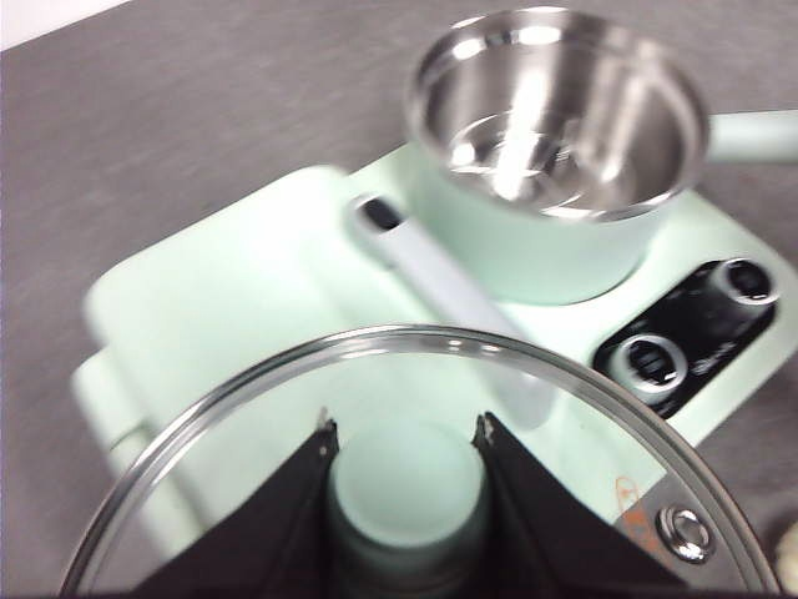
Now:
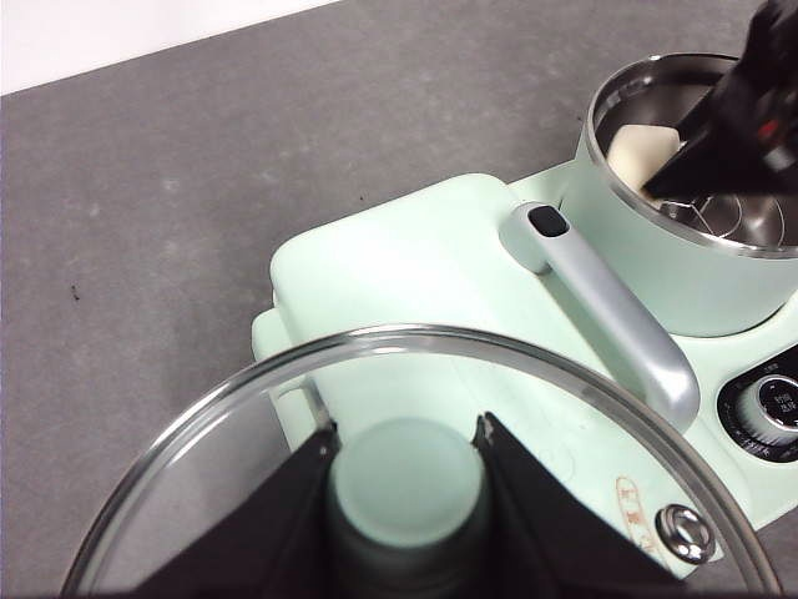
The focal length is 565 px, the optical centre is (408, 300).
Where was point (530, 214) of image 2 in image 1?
[367, 206]
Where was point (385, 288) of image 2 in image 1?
[224, 313]
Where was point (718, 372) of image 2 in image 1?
[586, 337]
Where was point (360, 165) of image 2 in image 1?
[203, 169]
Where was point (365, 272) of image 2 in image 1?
[200, 298]
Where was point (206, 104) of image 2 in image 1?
[17, 124]
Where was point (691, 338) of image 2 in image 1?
[556, 307]
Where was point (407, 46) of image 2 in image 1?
[240, 30]
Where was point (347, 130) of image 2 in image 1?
[183, 132]
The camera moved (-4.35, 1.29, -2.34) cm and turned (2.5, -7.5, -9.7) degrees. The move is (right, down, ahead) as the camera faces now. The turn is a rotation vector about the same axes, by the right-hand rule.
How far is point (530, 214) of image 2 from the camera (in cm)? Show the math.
In image 1: (367, 206)
Lens distortion: small
Without the rotation = (367, 206) rotated by (-2.5, 7.5, 9.7) degrees = (455, 232)
Shift in x = 455 − 530 = -75 px
Pixels from centre = 455 − 408 = 47 px
Depth = (focal length × move right − pixels from centre × move ahead) ÷ shift = (565 × (-4.35) − 47 × (-2.34)) ÷ (-75) = (-2457.75 − (-109.98)) ÷ (-75) = -2347.77 ÷ (-75) = 31.3 cm
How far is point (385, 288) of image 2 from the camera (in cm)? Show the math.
In image 1: (224, 313)
Lens distortion: small
Without the rotation = (224, 313) rotated by (-2.5, 7.5, 9.7) degrees = (301, 313)
Shift in x = 301 − 385 = -84 px
Pixels from centre = 301 − 408 = -107 px
Depth = (focal length × move right − pixels from centre × move ahead) ÷ shift = (565 × (-4.35) − (-107) × (-2.34)) ÷ (-84) = (-2457.75 − 250.38) ÷ (-84) = -2708.13 ÷ (-84) = 32.2 cm
